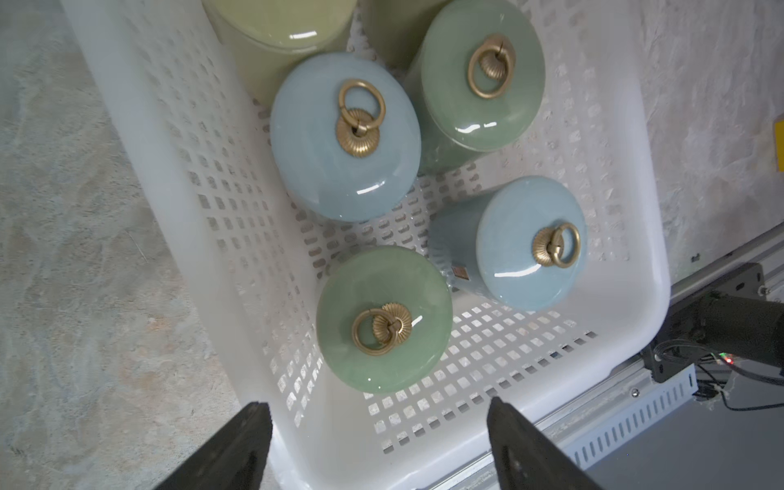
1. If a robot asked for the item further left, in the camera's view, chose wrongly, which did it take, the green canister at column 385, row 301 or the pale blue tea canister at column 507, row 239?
The pale blue tea canister
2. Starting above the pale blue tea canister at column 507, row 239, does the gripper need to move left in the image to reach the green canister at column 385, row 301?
Yes
